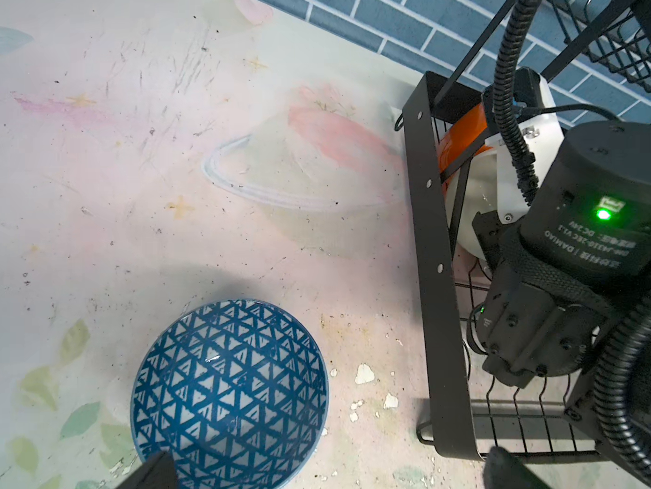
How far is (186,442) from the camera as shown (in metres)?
0.200

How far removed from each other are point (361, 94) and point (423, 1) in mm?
158

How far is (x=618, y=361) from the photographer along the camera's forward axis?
11.3cm

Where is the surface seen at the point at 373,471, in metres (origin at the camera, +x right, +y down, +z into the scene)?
(0.043, 0.188, 0.261)

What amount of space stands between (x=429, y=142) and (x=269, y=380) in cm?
28.8

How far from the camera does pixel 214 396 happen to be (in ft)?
0.745

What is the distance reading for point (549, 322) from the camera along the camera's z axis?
130mm

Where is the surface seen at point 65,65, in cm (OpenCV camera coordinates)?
(-25.4, -16.2, 32.8)

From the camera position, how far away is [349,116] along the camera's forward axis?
0.434 metres

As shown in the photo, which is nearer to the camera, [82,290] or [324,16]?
[82,290]

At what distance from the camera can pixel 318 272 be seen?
323 mm

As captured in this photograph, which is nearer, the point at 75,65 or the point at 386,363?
the point at 386,363

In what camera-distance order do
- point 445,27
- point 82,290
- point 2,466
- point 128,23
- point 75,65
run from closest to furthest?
point 2,466
point 82,290
point 75,65
point 128,23
point 445,27

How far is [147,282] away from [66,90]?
0.200 m

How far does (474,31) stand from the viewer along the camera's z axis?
0.506 meters

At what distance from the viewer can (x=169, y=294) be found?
0.883ft

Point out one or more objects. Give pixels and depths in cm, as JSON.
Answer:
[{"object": "white chips", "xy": [364, 375], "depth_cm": 29.4}, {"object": "blue-and-white bowl", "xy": [231, 401], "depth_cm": 22.9}, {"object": "table", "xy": [85, 193], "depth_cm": 28.2}]

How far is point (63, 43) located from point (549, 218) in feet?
1.470
